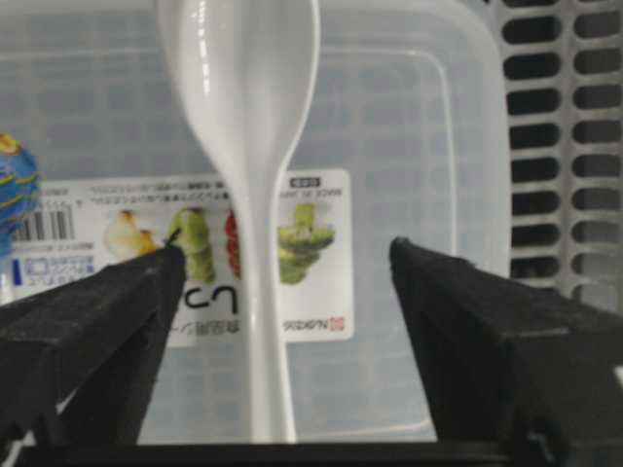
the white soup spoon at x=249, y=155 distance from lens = 17.1 centimetres
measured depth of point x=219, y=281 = 18.8 centimetres
